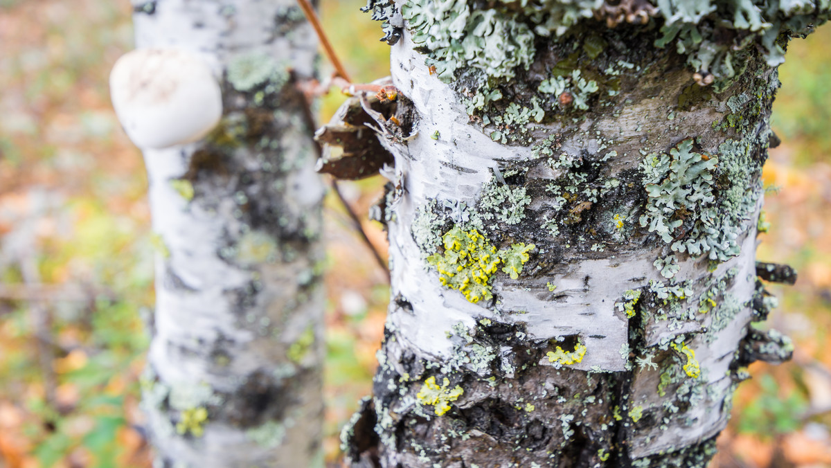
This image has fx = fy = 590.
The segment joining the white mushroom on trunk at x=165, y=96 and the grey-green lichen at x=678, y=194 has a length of 0.284m.
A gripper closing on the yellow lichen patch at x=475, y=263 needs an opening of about 0.036m.
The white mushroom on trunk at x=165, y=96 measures 0.062m across.
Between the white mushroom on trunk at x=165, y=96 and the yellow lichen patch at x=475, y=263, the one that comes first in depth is the yellow lichen patch.
